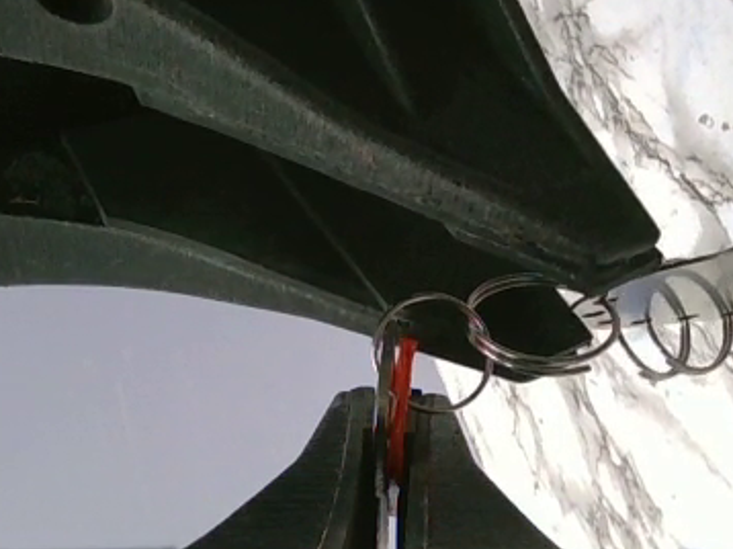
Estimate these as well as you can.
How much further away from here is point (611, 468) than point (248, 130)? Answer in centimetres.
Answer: 44.0
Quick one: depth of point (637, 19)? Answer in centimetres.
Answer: 45.5
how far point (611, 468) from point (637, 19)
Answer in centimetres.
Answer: 30.0
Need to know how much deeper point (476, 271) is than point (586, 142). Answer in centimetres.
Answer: 2.0
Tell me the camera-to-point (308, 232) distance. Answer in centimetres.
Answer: 13.6
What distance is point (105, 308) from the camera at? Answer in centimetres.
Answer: 77.7
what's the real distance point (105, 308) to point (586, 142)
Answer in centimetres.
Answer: 71.9
